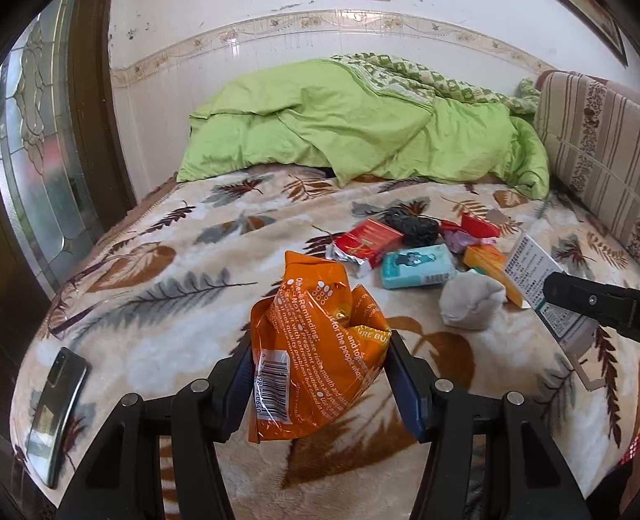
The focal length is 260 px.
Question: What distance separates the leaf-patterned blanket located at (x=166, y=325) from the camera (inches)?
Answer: 8.6 in

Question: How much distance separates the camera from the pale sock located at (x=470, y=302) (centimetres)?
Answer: 18.8 cm

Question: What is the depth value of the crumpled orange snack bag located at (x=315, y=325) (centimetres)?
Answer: 7.4 cm

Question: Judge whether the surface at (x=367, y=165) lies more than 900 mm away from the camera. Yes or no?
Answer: no

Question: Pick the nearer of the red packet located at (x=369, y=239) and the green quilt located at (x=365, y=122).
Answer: the red packet

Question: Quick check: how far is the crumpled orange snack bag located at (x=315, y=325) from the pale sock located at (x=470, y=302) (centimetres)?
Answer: 17.2 cm

